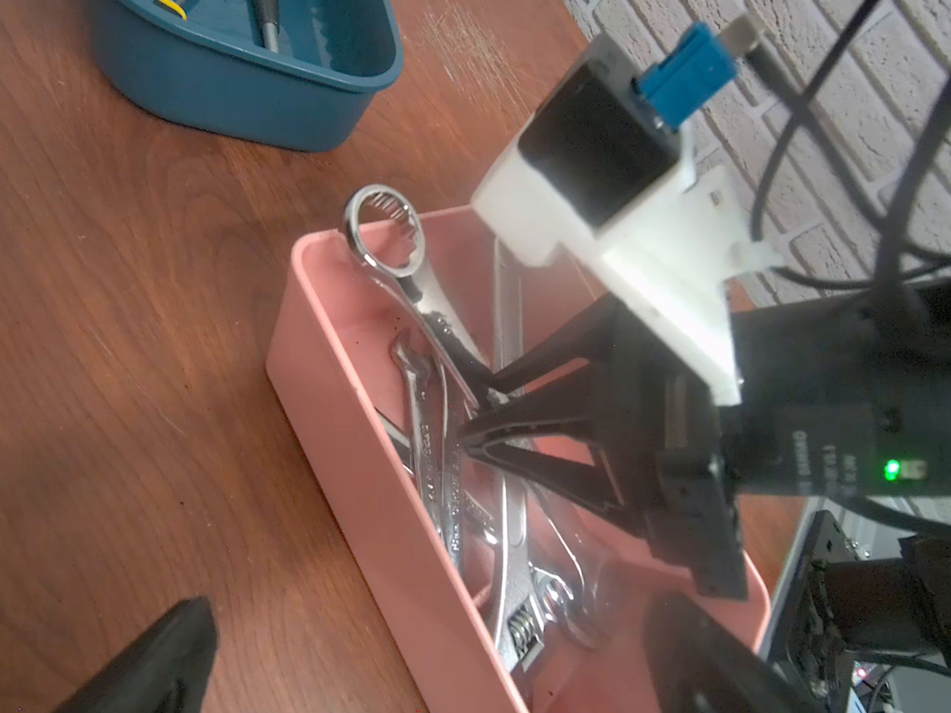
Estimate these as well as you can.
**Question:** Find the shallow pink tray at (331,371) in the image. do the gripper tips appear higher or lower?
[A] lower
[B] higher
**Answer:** A

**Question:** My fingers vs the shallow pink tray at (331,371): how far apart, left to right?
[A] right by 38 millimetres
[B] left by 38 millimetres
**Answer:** B

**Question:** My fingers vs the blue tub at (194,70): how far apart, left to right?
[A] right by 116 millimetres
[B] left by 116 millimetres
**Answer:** B

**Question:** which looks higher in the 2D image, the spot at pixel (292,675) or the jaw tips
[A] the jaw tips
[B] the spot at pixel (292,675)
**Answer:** A

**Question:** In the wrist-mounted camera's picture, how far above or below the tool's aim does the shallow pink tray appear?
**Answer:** Up by 3 millimetres.

